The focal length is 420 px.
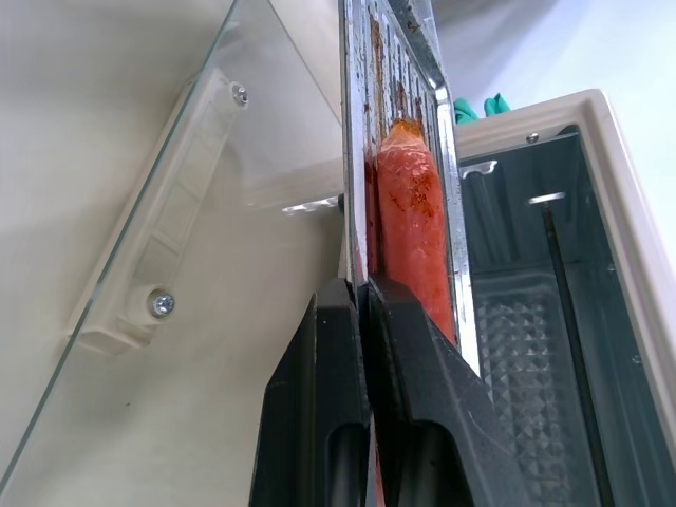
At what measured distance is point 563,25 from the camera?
821 millimetres

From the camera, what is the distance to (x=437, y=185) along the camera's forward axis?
4.51 inches

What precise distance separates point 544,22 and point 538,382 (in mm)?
827

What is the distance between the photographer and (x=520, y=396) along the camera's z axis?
0.31 m

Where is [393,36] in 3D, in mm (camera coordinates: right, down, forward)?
(25, -88, 166)

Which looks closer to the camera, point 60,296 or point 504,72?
point 60,296

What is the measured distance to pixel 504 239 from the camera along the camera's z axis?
1.089ft

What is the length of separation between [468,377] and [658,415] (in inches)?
6.15

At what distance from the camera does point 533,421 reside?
30.2 centimetres

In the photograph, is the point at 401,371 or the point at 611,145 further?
the point at 611,145

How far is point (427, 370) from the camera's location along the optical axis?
6.4 centimetres

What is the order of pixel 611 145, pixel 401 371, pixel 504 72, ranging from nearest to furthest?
pixel 401 371 → pixel 611 145 → pixel 504 72

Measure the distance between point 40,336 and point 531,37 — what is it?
0.99 metres

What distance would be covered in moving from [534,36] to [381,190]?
3.082 feet

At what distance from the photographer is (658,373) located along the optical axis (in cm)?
17.0

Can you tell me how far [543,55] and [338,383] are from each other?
97.2 cm

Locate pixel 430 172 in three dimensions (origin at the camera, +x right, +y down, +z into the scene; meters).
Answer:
(0.027, -0.022, 0.113)

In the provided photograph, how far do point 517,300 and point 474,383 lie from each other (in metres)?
0.31

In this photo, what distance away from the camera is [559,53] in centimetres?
81.4

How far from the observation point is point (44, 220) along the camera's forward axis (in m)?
0.15

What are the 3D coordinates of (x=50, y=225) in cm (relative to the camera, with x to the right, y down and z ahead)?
(-10.4, -1.0, 15.1)

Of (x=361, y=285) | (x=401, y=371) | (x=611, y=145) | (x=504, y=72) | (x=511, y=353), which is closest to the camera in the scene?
(x=401, y=371)
